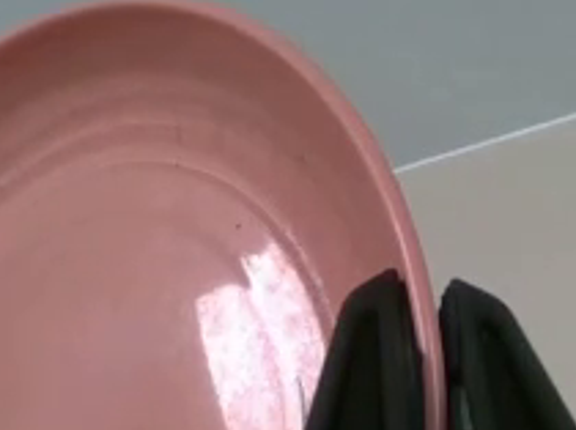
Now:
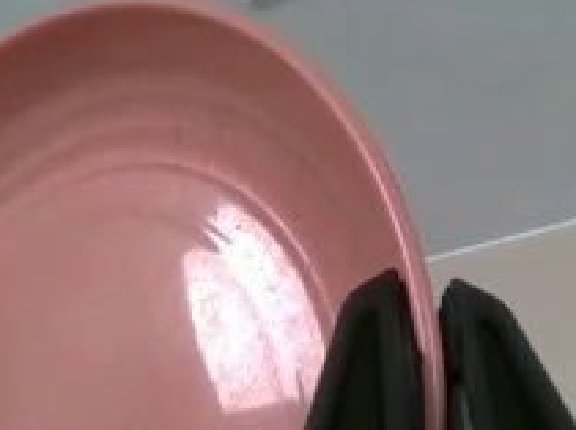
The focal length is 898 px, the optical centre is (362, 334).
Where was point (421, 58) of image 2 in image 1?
out of view
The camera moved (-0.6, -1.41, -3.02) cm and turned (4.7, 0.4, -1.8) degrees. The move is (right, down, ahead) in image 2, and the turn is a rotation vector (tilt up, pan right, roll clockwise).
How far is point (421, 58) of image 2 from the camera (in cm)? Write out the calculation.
Same point in image 1: out of view, so can't triangulate
Depth ≈ 66.6 cm
